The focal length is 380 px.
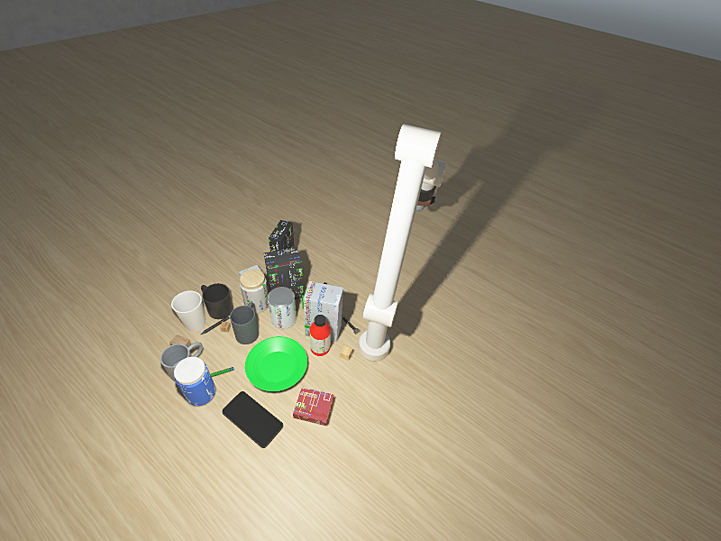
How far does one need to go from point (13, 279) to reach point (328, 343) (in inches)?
39.13

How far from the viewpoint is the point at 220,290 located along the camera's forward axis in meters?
1.135

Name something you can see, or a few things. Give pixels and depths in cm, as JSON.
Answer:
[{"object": "mug", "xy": [216, 296], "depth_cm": 114.8}, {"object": "can", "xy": [282, 307], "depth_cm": 103.8}, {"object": "plate", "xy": [276, 363], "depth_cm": 103.1}, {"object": "jar", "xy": [195, 380], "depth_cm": 86.1}]

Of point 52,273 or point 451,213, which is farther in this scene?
point 451,213

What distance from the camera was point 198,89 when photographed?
7.114 ft

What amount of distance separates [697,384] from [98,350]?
1.670 meters

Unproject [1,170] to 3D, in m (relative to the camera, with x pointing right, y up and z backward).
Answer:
(-1.435, 0.398, -1.524)

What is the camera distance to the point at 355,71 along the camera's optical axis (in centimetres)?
253.5

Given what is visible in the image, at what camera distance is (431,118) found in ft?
7.014

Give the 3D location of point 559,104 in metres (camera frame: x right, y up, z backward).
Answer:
(1.259, 1.053, -2.416)

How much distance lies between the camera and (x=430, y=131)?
28.04 inches

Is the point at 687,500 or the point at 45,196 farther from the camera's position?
the point at 45,196

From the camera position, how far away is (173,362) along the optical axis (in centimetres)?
100.0

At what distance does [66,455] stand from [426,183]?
42.29 inches

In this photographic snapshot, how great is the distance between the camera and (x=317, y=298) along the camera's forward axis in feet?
3.218

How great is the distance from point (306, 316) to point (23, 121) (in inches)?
71.88

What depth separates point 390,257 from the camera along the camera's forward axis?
0.850 m

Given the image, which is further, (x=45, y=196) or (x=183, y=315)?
(x=45, y=196)
